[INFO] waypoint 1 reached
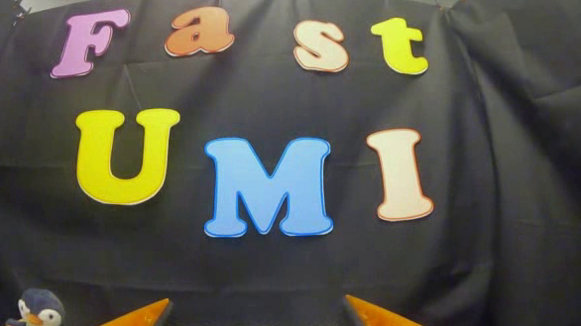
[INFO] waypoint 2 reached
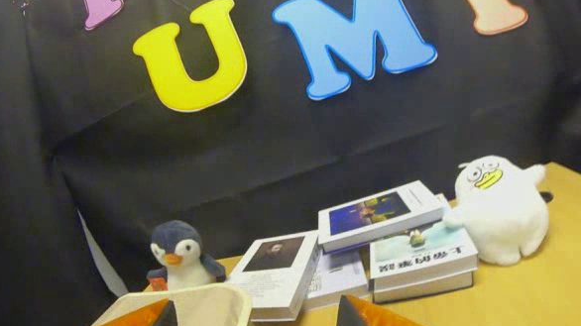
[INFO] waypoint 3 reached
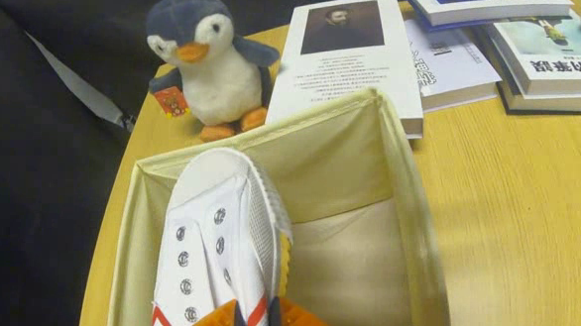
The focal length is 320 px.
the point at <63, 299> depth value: 60.7 centimetres
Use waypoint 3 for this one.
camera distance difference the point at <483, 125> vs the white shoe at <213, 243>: 19.0 centimetres
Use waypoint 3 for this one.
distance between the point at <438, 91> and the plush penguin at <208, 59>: 27.0 centimetres
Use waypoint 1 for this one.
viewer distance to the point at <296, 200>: 89.7 centimetres
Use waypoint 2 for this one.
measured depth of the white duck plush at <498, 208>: 43.2 centimetres
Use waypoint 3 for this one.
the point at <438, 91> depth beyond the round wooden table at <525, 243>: 9.4 centimetres
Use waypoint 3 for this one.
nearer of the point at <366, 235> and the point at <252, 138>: the point at <252, 138>
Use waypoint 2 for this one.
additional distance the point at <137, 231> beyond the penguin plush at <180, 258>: 42.2 centimetres
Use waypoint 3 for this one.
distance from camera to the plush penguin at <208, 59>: 35.2 centimetres
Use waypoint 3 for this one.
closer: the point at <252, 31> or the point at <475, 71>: the point at <475, 71>
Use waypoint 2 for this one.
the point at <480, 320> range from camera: 34.3 centimetres
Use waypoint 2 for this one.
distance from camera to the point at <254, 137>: 87.4 centimetres
